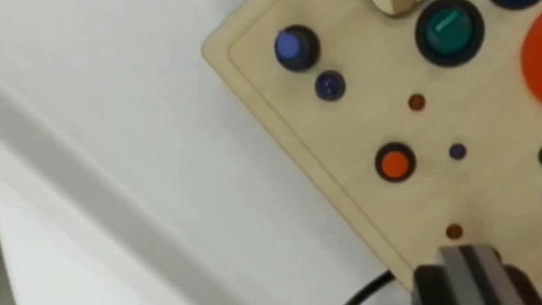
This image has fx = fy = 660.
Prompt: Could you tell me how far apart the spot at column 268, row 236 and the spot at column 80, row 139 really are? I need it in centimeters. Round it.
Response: 9 cm

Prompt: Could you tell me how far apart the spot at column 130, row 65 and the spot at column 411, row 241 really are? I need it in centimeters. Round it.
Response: 13 cm

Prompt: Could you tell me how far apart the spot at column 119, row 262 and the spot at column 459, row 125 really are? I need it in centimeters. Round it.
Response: 14 cm

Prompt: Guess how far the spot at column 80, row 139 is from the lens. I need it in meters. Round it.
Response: 0.29 m

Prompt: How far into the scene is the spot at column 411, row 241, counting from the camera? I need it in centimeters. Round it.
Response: 22 cm

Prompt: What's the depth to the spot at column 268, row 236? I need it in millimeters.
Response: 273 mm

